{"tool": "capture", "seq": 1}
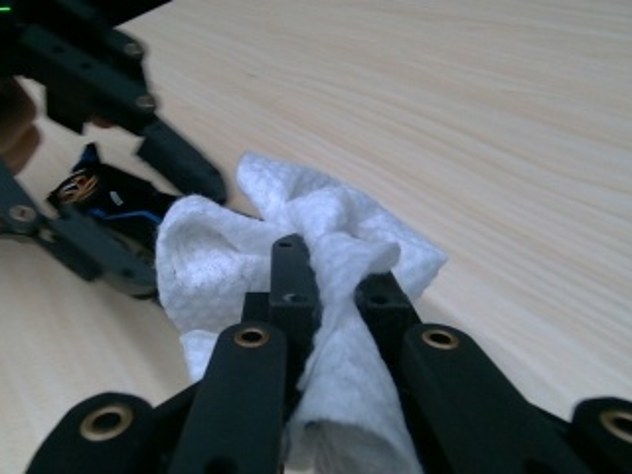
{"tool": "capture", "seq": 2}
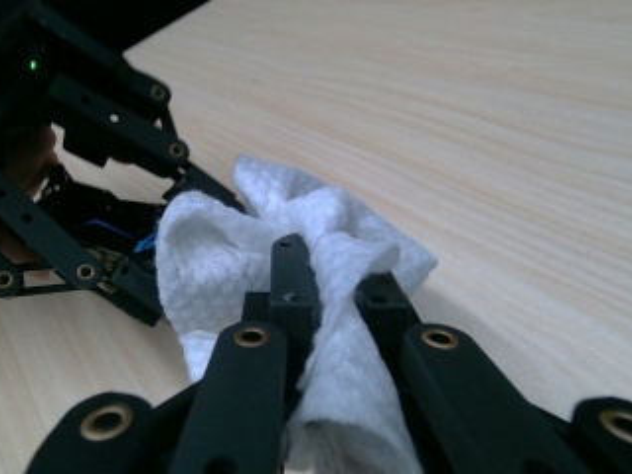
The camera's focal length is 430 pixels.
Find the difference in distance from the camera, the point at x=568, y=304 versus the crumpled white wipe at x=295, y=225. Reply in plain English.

About 4.4 cm further away.

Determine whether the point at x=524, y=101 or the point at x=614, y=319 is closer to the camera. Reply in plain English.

Should be the point at x=614, y=319.

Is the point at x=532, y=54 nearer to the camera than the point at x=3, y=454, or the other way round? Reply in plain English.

The closer one is the point at x=3, y=454.

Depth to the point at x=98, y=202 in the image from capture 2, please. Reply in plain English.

I'd say 16.4 cm.

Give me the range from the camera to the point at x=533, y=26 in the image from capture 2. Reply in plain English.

Somewhere near 29.8 cm.

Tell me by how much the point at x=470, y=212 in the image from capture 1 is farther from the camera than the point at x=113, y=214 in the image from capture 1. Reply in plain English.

6.1 cm farther.

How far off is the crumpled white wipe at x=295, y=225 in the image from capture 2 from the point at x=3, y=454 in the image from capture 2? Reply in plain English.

I'd say 16.5 cm.

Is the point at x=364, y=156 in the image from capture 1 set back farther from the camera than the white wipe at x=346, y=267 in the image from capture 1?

yes

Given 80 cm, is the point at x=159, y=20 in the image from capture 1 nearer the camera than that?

yes

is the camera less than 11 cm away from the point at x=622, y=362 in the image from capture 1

no

